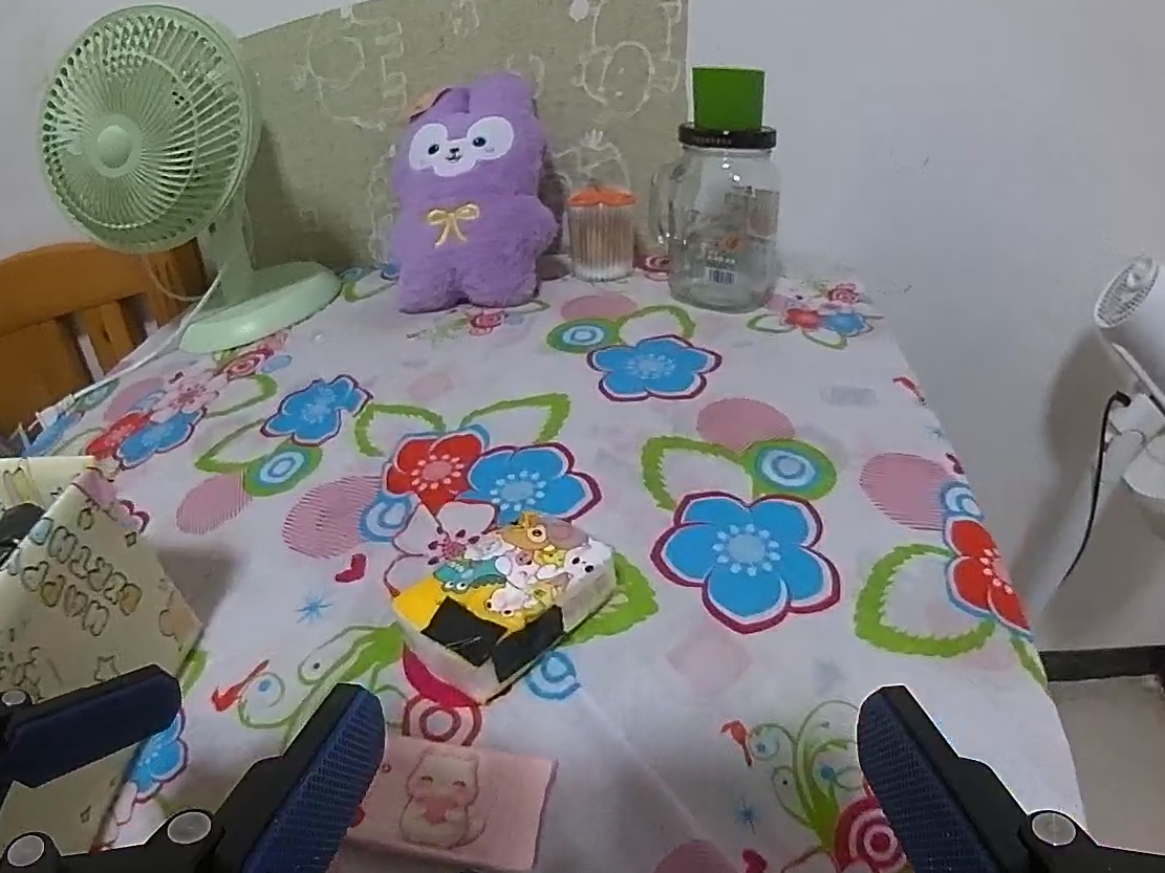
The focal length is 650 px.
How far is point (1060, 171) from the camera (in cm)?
46.5
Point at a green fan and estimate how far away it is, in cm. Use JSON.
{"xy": [149, 108], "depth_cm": 30.6}
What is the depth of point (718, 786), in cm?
19.6
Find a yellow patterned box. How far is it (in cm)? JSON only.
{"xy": [480, 619], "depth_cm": 22.1}
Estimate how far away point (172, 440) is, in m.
0.374
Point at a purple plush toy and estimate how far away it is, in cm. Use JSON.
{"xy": [469, 236], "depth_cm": 46.1}
